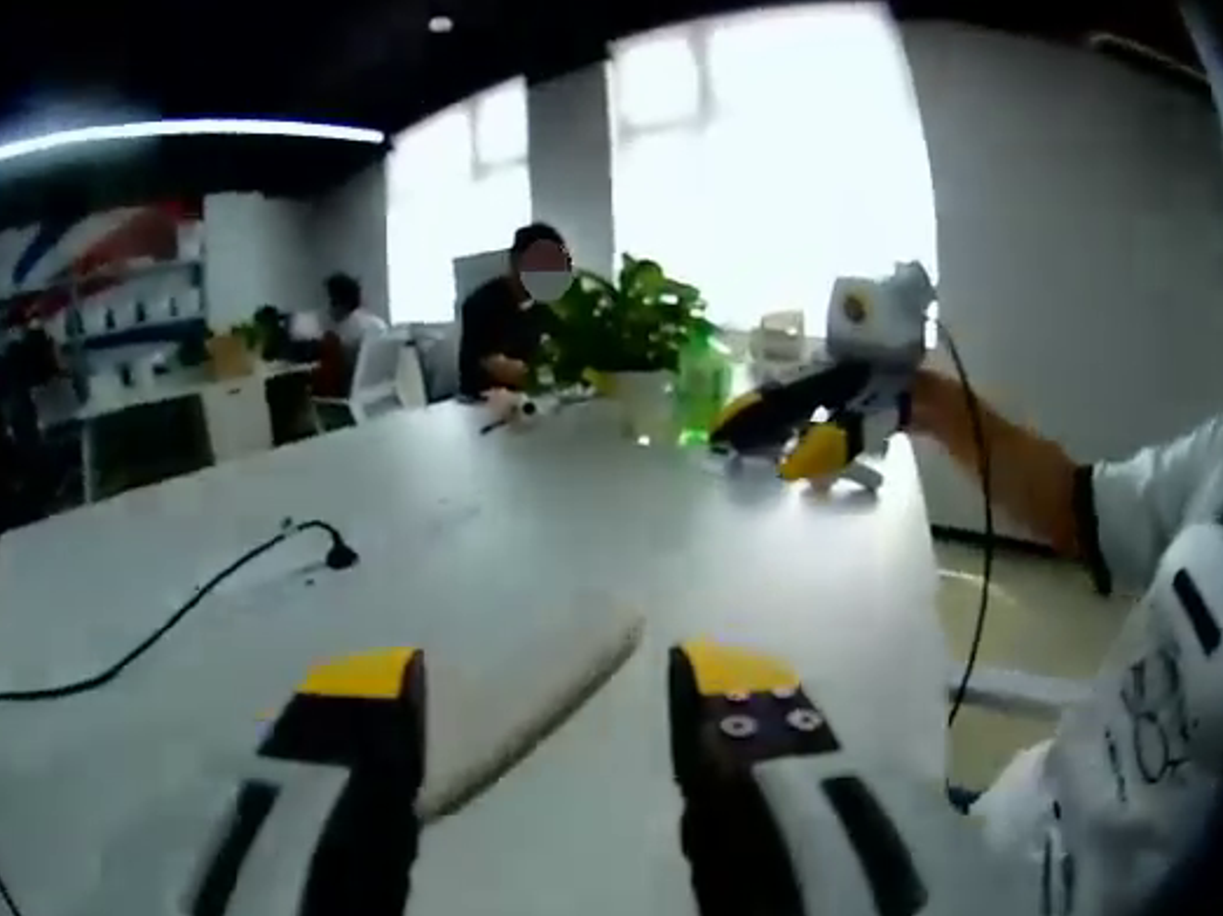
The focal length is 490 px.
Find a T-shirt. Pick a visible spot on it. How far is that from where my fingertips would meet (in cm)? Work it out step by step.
Where the fingertips would meet: at (541, 625), depth ≈ 12.4 cm
T-shirt: at (497, 324), depth ≈ 167.4 cm
Ahead = object depth - fingertip depth = 167.4 - 12.4 = 155.0 cm
Right of the fingertips ≈ -18.3 cm
Down from the fingertips ≈ -44.0 cm
Total distance = √(ahead² + right² + down²) = √(155.0² + (-18.3)² + (-44.0)²) = 162.2 cm
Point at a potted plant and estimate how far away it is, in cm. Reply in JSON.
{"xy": [622, 329], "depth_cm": 96.9}
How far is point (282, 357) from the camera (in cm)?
304.1
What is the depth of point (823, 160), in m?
1.88
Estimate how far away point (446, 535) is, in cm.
58.4
